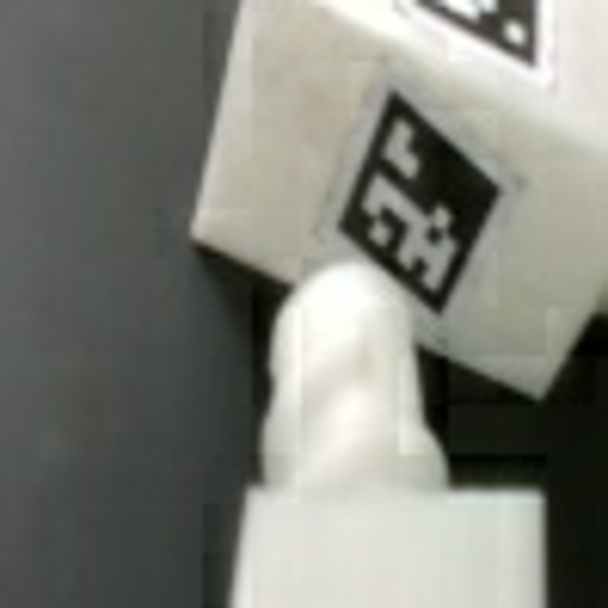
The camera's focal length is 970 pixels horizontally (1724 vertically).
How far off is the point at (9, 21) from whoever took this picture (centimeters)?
The point at (9, 21) sits 18 centimeters from the camera.
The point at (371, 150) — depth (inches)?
The range from the camera to the point at (371, 150) is 6 inches.
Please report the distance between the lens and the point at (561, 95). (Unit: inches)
The point at (561, 95) appears at a camera distance of 6 inches.
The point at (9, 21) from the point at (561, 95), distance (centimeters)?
The direct distance between the point at (9, 21) and the point at (561, 95) works out to 10 centimeters.
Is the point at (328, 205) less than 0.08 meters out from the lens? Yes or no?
No
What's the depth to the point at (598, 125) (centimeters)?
The point at (598, 125) lies at roughly 15 centimeters from the camera.
